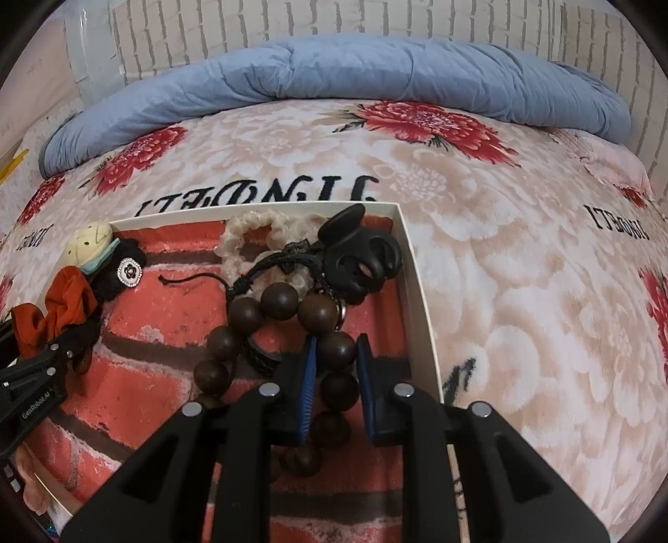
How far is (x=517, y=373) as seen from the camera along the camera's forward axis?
0.389 feet

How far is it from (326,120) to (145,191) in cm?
28.3

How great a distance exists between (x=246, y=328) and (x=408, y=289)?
0.09 m

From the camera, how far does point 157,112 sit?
1.314 feet

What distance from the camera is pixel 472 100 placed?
0.39 meters

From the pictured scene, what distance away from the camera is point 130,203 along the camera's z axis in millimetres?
246

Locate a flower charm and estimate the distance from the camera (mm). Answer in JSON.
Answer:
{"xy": [130, 271], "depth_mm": 159}

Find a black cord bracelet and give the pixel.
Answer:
(283, 263)

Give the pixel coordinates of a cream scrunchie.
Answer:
(251,233)

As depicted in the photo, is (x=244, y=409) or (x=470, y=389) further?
(x=470, y=389)

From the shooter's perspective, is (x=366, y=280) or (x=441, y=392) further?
(x=366, y=280)

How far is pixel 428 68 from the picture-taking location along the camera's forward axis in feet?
1.21

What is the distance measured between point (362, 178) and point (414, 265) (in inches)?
5.47

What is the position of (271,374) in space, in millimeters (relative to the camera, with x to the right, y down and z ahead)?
(-34, 53, 127)

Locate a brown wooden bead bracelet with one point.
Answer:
(280, 298)

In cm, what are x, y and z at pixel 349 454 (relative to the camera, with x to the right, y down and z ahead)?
(0.7, 8.8, 10.3)

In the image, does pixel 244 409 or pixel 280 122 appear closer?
pixel 244 409

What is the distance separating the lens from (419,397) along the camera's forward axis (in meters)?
0.07

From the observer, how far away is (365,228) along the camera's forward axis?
14.5cm

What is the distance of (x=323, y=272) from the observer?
138 mm

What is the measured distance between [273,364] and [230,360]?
0.02 m
